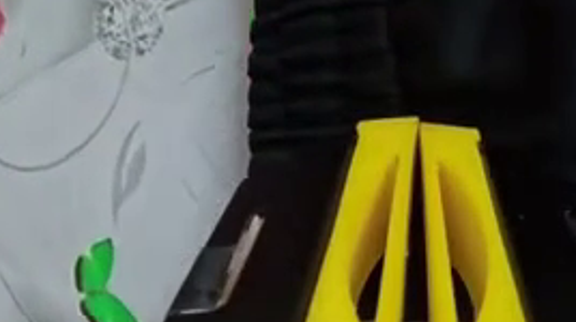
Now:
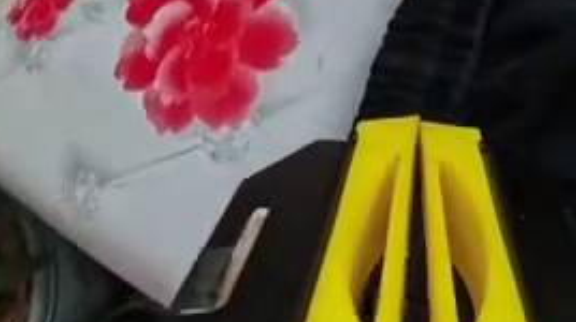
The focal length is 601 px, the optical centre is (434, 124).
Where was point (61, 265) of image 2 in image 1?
out of view
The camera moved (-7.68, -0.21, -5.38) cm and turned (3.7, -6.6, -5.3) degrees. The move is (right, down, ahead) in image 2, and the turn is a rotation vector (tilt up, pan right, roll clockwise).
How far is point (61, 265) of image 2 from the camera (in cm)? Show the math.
Same point in image 1: out of view, so can't triangulate
Depth by eye: about 64.4 cm
